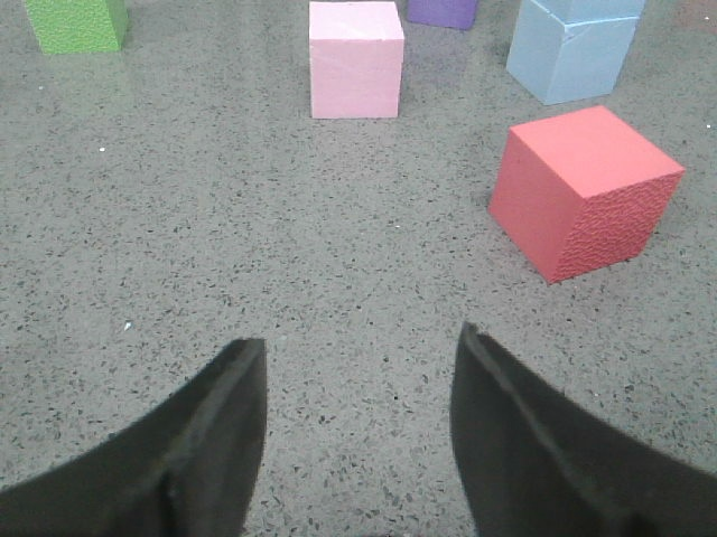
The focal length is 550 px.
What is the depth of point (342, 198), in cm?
33.5
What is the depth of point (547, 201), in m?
0.27
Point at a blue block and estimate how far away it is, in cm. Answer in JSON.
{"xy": [564, 62], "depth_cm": 39.3}
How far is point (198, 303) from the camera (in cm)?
27.5
